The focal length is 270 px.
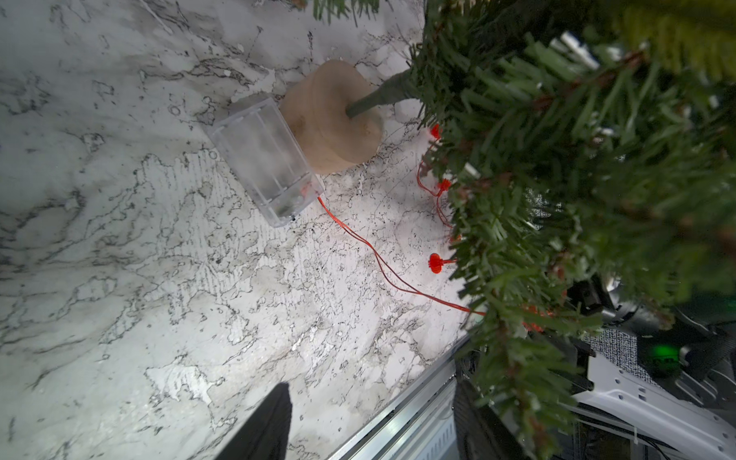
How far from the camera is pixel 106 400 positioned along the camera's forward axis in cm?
14.4

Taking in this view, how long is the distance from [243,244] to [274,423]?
0.478 ft

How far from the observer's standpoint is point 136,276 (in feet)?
0.511

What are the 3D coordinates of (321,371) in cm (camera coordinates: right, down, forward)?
(-4.2, 12.1, 24.4)

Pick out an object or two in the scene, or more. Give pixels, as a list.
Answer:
- wire (374, 252)
- clear plastic box (266, 159)

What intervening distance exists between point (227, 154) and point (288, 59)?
0.342 ft

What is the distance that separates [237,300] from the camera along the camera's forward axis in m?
0.195

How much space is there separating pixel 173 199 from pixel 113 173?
0.030m

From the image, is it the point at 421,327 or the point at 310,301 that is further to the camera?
the point at 421,327

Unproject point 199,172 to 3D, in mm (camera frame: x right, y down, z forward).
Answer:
(-112, -35, 183)

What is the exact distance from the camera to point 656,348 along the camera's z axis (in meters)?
0.259

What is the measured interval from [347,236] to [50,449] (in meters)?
0.219

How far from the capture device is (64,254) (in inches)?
5.39

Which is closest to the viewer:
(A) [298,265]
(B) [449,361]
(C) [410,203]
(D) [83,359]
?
(D) [83,359]

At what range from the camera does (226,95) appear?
0.647 ft

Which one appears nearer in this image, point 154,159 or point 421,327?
point 154,159

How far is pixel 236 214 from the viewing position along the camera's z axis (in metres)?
0.198

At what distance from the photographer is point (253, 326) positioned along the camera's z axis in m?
0.202
